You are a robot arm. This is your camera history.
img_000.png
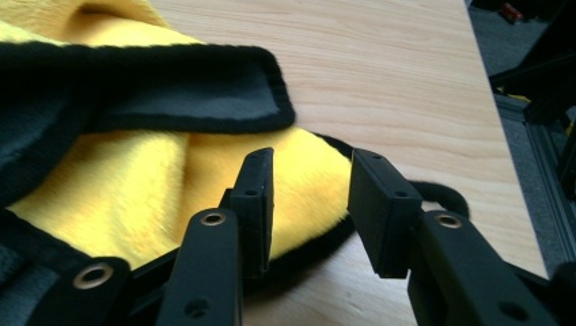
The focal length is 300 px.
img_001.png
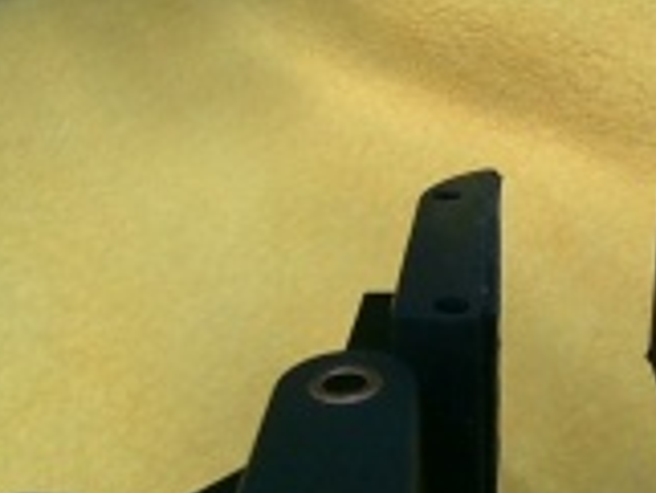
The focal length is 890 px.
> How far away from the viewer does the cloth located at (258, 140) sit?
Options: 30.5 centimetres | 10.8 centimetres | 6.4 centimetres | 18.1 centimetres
18.1 centimetres
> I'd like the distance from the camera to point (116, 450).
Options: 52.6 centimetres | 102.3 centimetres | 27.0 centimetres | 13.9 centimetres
13.9 centimetres
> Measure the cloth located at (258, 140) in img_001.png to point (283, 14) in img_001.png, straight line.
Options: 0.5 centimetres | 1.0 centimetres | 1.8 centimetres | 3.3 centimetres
3.3 centimetres
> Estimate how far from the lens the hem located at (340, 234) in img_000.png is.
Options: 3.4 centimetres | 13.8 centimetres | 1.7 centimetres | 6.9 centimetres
13.8 centimetres
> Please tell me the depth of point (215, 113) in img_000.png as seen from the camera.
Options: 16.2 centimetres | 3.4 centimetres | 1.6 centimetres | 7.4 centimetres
16.2 centimetres
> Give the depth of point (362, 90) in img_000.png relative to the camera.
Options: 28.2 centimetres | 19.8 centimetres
19.8 centimetres
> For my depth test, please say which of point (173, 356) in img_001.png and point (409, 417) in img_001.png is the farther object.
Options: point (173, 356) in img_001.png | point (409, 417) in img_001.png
point (173, 356) in img_001.png
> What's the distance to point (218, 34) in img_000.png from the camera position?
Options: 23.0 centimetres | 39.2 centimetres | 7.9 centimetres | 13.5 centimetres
23.0 centimetres
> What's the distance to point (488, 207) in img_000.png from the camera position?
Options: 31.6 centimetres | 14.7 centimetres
14.7 centimetres
